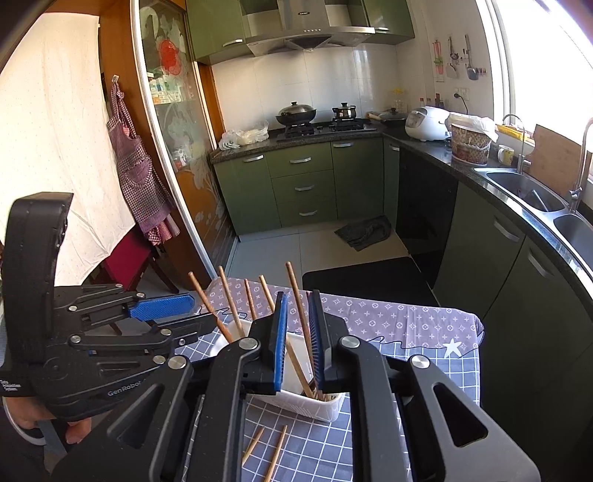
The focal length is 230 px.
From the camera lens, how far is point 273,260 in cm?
173.9

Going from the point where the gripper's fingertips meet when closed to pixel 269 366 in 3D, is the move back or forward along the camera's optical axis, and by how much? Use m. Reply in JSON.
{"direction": "back", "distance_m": 0.058}

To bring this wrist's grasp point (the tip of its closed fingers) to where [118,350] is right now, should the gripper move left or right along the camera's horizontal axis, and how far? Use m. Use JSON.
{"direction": "left", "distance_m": 0.097}

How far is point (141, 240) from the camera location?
49.32 inches

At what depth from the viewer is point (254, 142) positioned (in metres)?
1.687

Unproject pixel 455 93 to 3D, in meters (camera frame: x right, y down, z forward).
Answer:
(1.122, -1.056, 1.023)

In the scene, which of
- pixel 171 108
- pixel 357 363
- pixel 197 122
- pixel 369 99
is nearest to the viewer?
pixel 357 363

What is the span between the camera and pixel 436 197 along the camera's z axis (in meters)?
0.939

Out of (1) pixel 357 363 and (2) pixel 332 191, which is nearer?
(1) pixel 357 363

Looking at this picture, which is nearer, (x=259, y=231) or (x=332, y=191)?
(x=332, y=191)

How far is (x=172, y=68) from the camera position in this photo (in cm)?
96.7

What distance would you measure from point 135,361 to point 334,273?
1.480 meters

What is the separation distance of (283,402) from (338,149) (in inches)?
62.72

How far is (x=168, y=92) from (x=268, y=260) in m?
1.398

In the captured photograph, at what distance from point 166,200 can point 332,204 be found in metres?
1.224

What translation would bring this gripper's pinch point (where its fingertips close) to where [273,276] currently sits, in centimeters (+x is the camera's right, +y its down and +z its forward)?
(-15.0, 18.5, 147.1)

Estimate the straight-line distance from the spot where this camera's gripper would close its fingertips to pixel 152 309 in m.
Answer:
0.113

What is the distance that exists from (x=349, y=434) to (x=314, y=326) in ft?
0.931

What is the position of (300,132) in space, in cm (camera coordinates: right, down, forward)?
(4.9, -86.2, 161.7)

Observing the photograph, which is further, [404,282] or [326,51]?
[326,51]

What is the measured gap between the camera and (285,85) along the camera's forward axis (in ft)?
5.468

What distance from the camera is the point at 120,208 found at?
95.1cm

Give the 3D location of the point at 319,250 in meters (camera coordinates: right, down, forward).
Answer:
(0.191, 0.044, 1.753)

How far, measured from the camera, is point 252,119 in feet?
6.010

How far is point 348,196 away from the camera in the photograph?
1751 millimetres

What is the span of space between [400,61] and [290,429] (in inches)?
97.97

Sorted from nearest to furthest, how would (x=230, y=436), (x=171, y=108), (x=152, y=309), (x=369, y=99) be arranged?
1. (x=230, y=436)
2. (x=152, y=309)
3. (x=171, y=108)
4. (x=369, y=99)
